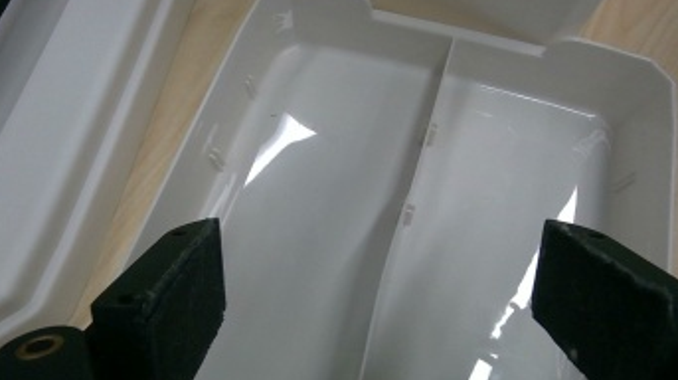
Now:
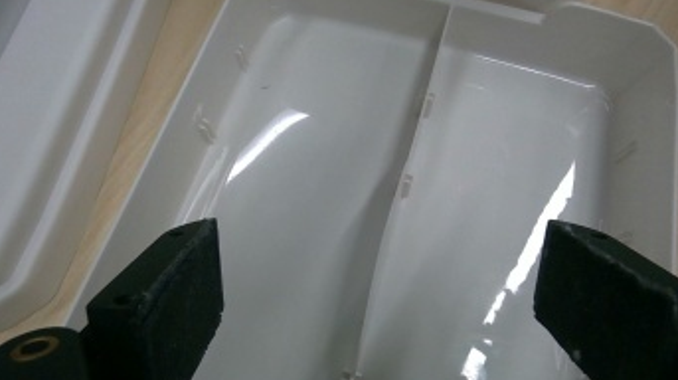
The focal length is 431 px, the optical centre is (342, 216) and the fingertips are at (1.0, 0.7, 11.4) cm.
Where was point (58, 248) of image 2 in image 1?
[74, 272]
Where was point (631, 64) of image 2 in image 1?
[630, 96]
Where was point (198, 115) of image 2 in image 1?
[209, 145]
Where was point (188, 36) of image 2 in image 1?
[200, 65]
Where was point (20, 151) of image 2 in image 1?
[40, 180]
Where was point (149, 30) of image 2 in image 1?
[162, 60]
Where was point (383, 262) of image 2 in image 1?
[386, 285]
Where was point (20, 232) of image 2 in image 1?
[39, 258]
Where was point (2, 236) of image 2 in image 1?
[23, 262]
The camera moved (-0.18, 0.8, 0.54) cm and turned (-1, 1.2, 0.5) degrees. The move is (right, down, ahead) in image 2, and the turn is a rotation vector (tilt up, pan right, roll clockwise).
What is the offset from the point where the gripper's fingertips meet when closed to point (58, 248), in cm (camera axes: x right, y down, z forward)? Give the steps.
Match in image 1: (74, 272)
Lens distortion: small
Corrected for the turn = (74, 272) rotated by (1, -1.2, -0.5) degrees = (62, 267)
Parallax in y = 267 - 248 = 19 px
Pixels from centre = 267 - 216 = 51 px
Depth = (focal length · move down - pixels from centre · move ahead) / parallax = (431 · 0.8 - 51 · 0.54) / 19 = (344.8 - 27.54) / 19 = 317.26 / 19 = 16.7 cm
Right of the camera = (x - centre x) · depth / focal length = (58 - 342) · 16.7 / 431 = -11.0 cm
Down from the camera = (y - centre y) · depth / focal length = (248 - 216) · 16.7 / 431 = 1.2 cm
Offset = (right, down, depth) - fingertips = (-11.0, 1.2, 16.7) - (1.0, 0.7, 11.4) = (-12.0, 0.5, 5.3) cm
Between the fingers? no
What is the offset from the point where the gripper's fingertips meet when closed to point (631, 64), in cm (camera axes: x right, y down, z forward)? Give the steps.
Match in image 1: (630, 96)
Lens distortion: small
Corrected for the turn = (630, 96) rotated by (1, -1.2, -0.5) degrees = (617, 87)
Parallax in y = 87 - 64 = 23 px
Pixels from centre = 87 - 216 = -129 px
Depth = (focal length · move down - pixels from centre · move ahead) / parallax = (431 · 0.8 - (-129) · 0.54) / 23 = (344.8 - (-69.66)) / 23 = 414.46 / 23 = 18.0 cm
Right of the camera = (x - centre x) · depth / focal length = (631 - 342) · 18.0 / 431 = 12.1 cm
Down from the camera = (y - centre y) · depth / focal length = (64 - 216) · 18.0 / 431 = -6.3 cm
Offset = (right, down, depth) - fingertips = (12.1, -6.3, 18.0) - (1.0, 0.7, 11.4) = (11.1, -7.0, 6.6) cm
Between the fingers? no
